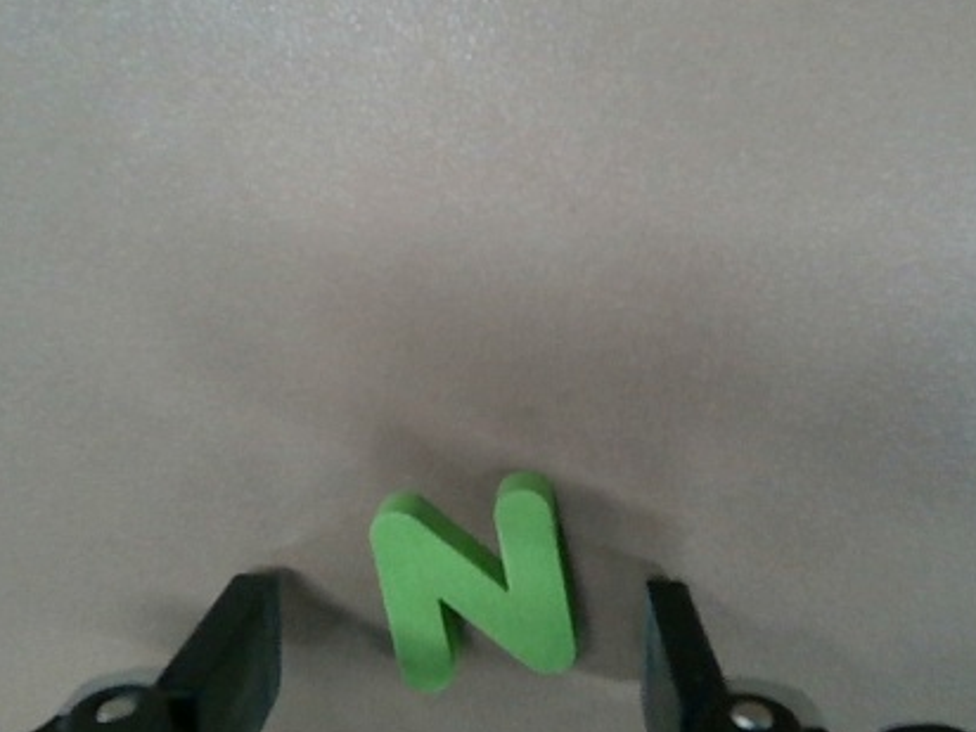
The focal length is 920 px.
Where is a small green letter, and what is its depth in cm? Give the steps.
Location: (439, 579)
Edges: (385, 598), (565, 568)
Span in pixels = sqrt((565 - 385)^2 + (598 - 568)^2) = 182 px
Actual span ≈ 3.0 cm
Depth = focal length * actual span / span in pixels = 920 * 3.0 / 182 = 15.2 cm
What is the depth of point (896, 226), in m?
0.14
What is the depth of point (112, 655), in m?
0.16
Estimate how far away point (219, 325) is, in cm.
14.8
